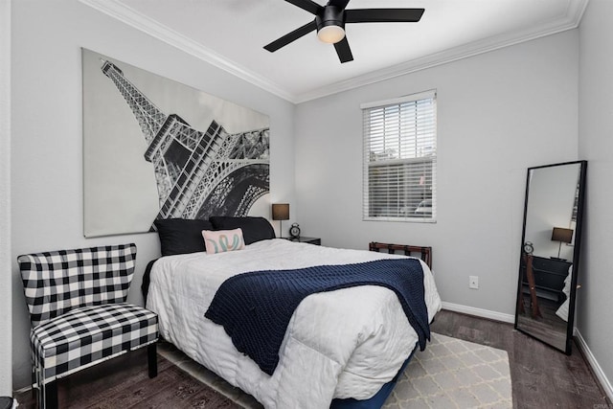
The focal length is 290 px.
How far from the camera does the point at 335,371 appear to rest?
4.17 ft

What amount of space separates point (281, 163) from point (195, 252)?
198cm

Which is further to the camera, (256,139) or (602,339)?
(256,139)

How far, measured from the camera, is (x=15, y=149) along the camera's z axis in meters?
1.90

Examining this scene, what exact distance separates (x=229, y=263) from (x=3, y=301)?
1.19 metres

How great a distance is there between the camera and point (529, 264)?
2629 mm

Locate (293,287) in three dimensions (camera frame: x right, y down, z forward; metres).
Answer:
(-0.07, 0.45, 1.57)

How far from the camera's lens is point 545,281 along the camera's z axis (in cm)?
249

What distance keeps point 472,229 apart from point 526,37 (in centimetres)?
188

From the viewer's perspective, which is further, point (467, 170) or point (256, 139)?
point (256, 139)

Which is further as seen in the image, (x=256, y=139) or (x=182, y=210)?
(x=256, y=139)

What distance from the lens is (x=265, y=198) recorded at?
393cm

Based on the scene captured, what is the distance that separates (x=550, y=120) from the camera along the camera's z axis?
2.65 metres

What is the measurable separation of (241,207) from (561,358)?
3.25 m

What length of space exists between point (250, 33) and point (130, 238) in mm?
2184

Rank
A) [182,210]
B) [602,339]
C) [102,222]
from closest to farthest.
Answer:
[602,339], [102,222], [182,210]

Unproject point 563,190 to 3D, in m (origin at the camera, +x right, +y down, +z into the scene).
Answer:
(2.14, -0.12, 2.42)

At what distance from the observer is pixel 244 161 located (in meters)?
3.61

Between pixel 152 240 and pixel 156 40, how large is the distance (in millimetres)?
1866

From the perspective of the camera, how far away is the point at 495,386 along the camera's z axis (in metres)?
1.86

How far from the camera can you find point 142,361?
2.21 m

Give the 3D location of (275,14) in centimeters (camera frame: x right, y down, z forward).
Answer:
(-27, -163, 249)

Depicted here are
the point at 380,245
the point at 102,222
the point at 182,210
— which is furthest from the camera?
the point at 380,245
